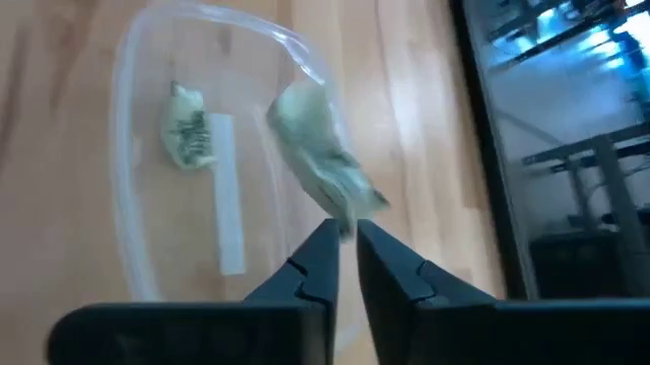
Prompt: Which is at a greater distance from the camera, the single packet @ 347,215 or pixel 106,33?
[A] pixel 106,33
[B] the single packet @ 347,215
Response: A

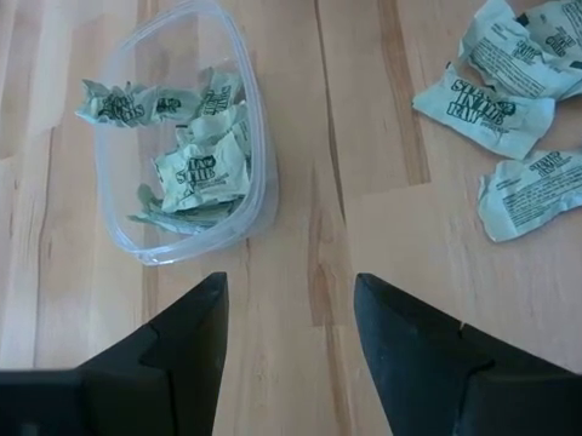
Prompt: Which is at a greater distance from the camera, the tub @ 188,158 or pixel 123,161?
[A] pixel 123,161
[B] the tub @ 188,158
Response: A

